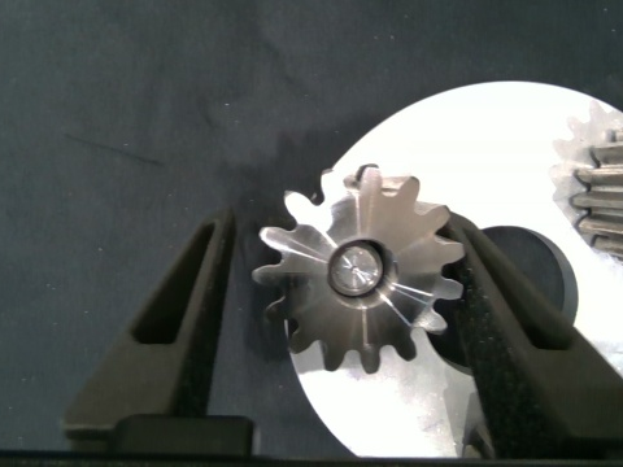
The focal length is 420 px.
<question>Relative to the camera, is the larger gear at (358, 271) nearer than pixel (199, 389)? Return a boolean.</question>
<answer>False</answer>
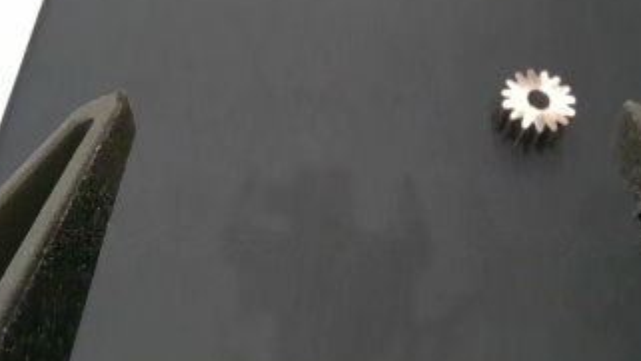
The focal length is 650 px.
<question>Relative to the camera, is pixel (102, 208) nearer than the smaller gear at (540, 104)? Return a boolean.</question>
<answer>True</answer>
